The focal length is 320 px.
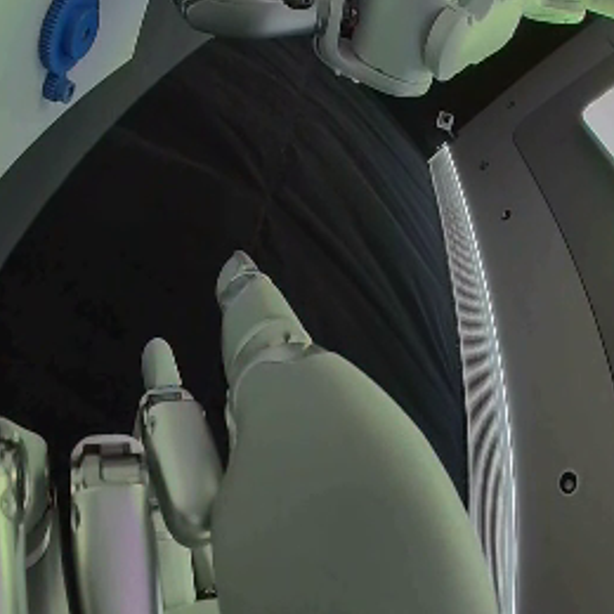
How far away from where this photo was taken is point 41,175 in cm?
25.1

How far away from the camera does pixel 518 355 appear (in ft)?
4.73

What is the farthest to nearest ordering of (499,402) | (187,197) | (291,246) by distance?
1. (499,402)
2. (291,246)
3. (187,197)

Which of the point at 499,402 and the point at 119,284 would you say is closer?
the point at 119,284

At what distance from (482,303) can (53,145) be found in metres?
2.01

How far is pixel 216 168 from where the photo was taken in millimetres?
854

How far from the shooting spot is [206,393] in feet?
1.85

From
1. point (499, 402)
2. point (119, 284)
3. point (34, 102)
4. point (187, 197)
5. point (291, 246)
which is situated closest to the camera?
point (34, 102)

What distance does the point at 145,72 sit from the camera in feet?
1.32

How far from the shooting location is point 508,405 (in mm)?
1333

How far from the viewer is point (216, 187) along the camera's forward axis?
0.82 metres

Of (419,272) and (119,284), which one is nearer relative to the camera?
(119,284)

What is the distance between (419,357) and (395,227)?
606 mm

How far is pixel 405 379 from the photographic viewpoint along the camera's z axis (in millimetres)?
1121

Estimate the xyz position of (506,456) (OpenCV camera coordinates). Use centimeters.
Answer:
(89.1, 45.7, 119.7)

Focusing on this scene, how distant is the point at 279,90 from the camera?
138.8cm

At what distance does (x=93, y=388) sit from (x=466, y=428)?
1536mm

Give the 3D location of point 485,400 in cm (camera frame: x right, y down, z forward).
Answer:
(88.5, 31.4, 143.2)

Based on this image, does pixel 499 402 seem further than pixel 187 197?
Yes

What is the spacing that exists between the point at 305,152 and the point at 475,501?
1.33 metres

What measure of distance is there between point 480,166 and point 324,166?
76.32 inches

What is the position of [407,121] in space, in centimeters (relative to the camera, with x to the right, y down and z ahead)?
(104.0, -153.2, 312.5)

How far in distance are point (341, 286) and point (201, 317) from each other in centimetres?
53.0
